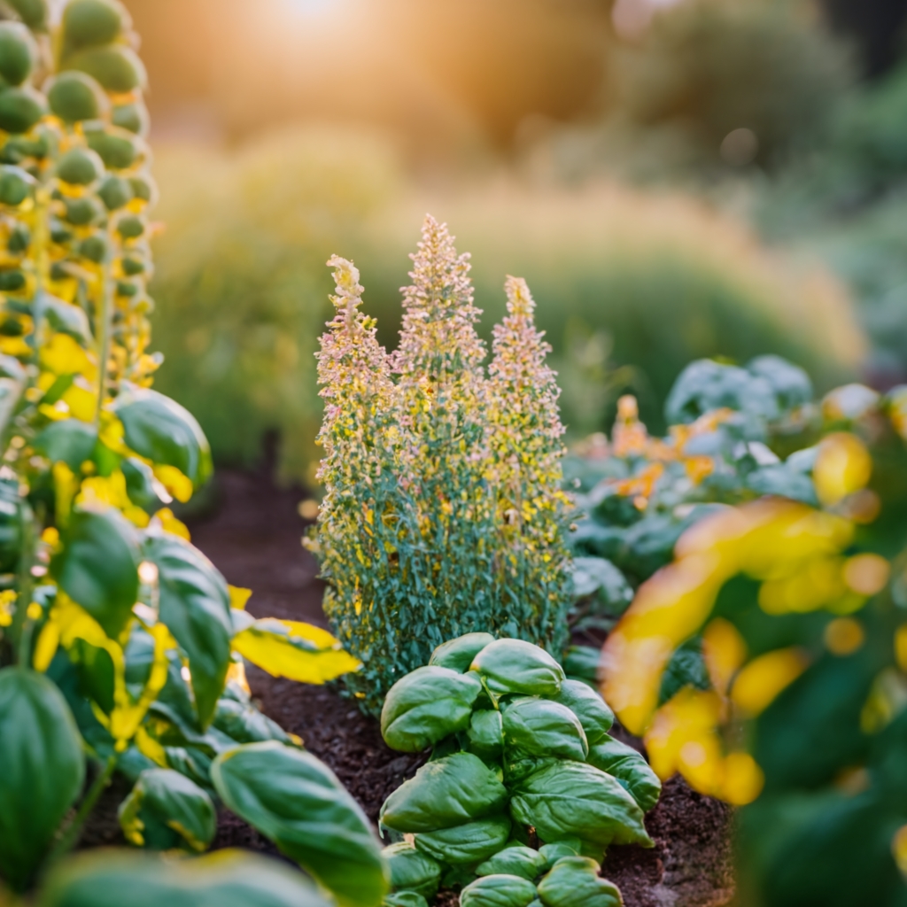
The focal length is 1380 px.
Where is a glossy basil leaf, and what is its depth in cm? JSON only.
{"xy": [194, 613], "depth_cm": 53.0}
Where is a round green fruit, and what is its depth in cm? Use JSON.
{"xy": [77, 97], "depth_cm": 58.2}
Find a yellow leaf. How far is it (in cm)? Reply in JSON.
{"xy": [294, 651], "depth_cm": 61.7}
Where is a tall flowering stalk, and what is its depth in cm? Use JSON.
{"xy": [438, 475], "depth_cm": 76.2}
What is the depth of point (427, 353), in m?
0.753
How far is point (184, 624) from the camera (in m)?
0.526
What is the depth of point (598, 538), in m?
0.943
